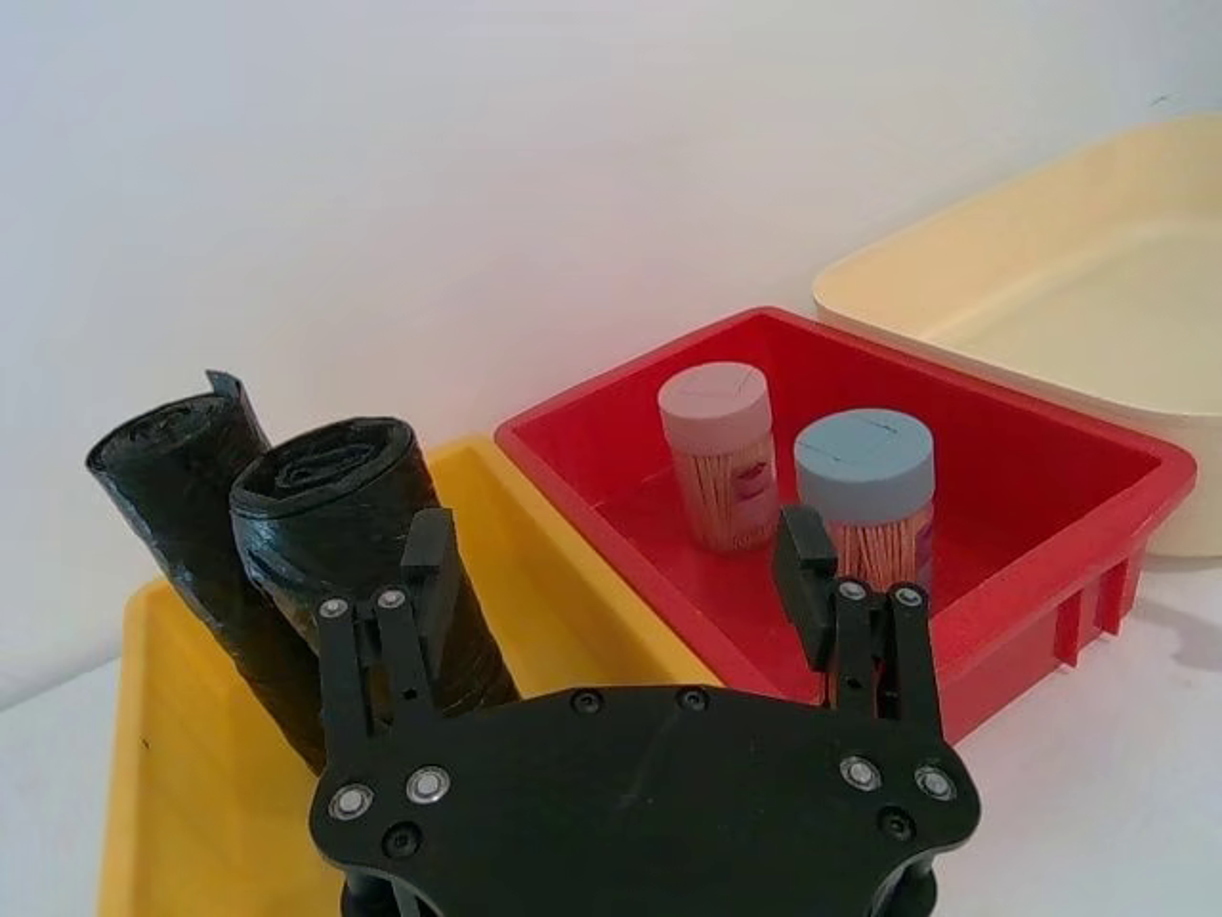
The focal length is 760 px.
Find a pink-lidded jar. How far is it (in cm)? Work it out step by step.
Pixel: (718, 451)
Opposite edges: (708, 363), (734, 548)
Size in the image = sqrt((734 - 708)^2 + (548 - 363)^2) = 187 px
True size: about 8.7 cm
Distance from the camera = focal length * true size / size in the image = 760 * 8.7 / 187 = 35.4 cm
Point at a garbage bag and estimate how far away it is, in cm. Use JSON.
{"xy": [337, 499], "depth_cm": 17.4}
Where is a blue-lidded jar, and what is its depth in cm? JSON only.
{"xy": [863, 490], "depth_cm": 25.6}
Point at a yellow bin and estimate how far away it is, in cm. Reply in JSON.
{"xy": [153, 765], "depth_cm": 24.6}
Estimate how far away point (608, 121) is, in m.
0.44
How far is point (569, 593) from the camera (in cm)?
30.1
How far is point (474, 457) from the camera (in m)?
0.39
